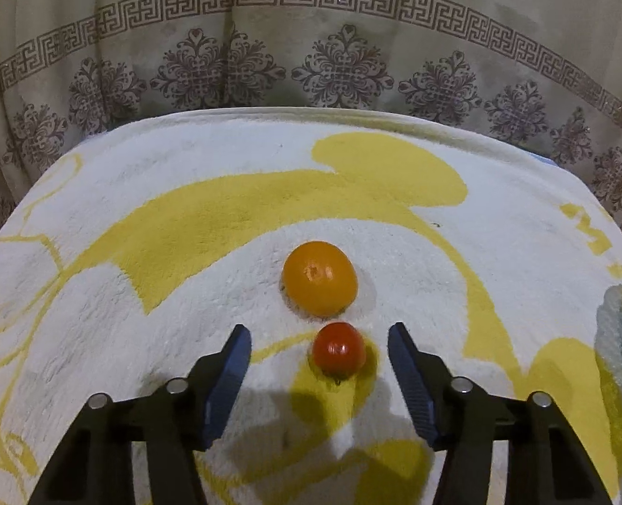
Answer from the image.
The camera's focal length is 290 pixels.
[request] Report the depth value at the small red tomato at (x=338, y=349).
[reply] Around 12.4 cm.
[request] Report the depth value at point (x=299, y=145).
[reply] Around 26.9 cm.
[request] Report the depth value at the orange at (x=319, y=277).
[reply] Around 14.3 cm.
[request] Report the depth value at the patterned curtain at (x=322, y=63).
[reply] Around 32.4 cm.
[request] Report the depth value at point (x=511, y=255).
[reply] Around 19.3 cm.
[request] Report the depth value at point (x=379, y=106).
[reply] Around 37.5 cm.
